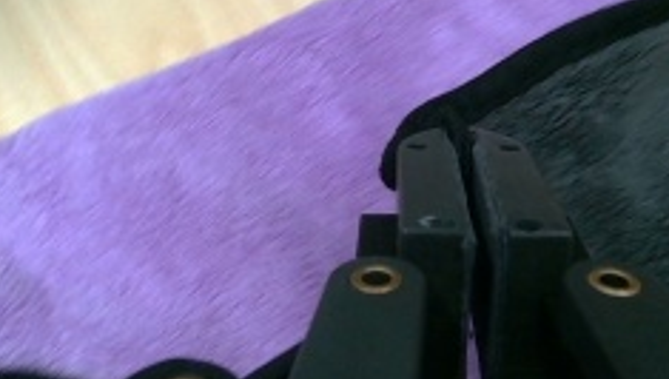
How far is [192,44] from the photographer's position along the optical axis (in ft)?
0.648

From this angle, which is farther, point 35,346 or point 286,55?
point 286,55

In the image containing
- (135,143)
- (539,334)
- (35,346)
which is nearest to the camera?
(539,334)

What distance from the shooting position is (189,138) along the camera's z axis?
6.41 inches

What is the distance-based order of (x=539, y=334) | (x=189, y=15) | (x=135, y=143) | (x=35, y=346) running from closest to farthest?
1. (x=539, y=334)
2. (x=35, y=346)
3. (x=135, y=143)
4. (x=189, y=15)

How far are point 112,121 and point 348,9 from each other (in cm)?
7.2

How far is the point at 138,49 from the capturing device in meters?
0.197

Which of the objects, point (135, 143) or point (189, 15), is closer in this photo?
point (135, 143)

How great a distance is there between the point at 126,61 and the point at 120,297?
8.2 centimetres

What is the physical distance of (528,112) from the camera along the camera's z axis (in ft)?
0.533

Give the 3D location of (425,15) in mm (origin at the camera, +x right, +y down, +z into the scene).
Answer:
(27, -52, 181)

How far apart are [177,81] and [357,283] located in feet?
0.380

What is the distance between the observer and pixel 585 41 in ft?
0.558

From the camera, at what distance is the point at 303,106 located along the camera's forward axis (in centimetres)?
16.9

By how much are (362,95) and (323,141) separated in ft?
0.059

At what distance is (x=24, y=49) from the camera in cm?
19.8

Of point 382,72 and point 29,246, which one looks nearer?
point 29,246

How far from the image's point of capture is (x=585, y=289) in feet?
0.217

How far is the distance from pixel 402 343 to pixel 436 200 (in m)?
0.025

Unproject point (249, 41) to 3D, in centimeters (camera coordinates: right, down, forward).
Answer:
(-2.4, -4.2, 17.6)

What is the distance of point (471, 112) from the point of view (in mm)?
162

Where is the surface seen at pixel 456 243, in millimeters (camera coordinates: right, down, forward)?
(15, 6, 74)

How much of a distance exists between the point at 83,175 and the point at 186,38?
6.2 centimetres
